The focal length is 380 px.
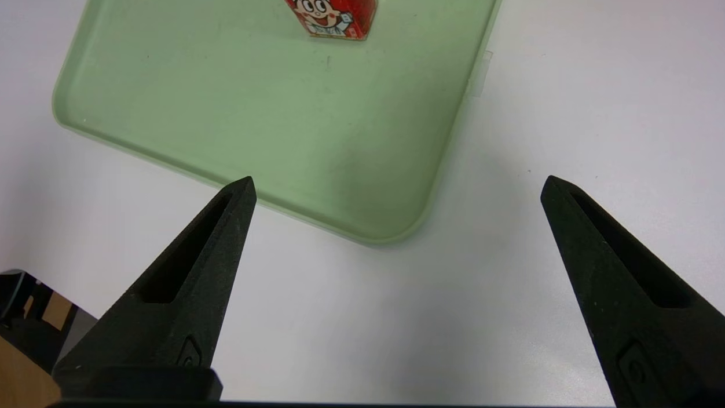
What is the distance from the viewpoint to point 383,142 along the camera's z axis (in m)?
0.254

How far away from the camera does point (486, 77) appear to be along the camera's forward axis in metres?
0.239

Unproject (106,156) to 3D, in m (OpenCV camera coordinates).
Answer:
(-0.236, -0.044, 0.345)

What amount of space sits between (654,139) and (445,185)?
0.115m

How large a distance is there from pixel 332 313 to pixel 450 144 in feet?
0.443

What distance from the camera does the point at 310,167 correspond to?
0.887 ft

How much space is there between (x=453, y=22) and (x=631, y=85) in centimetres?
11.4

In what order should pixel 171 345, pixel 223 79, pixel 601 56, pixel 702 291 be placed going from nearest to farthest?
pixel 171 345
pixel 702 291
pixel 601 56
pixel 223 79

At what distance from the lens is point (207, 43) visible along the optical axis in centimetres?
32.2

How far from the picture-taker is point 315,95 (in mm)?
278

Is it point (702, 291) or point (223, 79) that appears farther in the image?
point (223, 79)

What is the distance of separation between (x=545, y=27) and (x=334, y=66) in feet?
0.464

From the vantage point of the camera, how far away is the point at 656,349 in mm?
67

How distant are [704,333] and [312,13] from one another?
0.845 feet

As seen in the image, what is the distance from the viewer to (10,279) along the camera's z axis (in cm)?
45.8

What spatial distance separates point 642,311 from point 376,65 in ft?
0.760

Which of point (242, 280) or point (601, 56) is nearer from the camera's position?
point (601, 56)

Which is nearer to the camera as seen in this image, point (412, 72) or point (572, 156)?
point (572, 156)

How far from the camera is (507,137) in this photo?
22.9 cm

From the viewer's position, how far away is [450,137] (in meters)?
0.240

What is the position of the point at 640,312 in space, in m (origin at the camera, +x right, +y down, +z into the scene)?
(0.054, 0.021, 0.071)

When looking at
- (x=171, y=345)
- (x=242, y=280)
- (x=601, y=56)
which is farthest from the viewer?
(x=242, y=280)

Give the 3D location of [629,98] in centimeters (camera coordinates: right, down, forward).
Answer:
(15.1, -6.0, 21.0)
